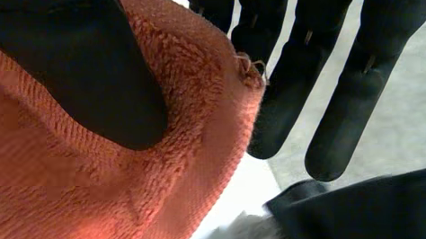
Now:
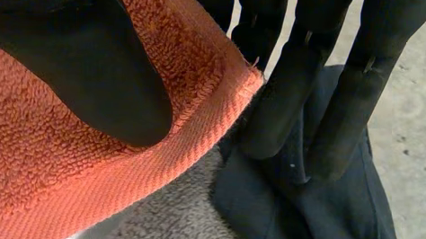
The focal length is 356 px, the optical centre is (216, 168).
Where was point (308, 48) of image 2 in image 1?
on the gripper
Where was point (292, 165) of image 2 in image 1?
out of view
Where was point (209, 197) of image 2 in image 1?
out of view
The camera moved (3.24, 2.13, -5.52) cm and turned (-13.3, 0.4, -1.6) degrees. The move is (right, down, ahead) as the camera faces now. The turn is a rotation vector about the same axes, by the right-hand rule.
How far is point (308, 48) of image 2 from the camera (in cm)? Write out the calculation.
Same point in image 1: it moves with the camera, so can't triangulate
Depth ≈ 12.4 cm
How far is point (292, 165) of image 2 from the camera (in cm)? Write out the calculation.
Same point in image 1: out of view, so can't triangulate
Depth ≈ 16.8 cm
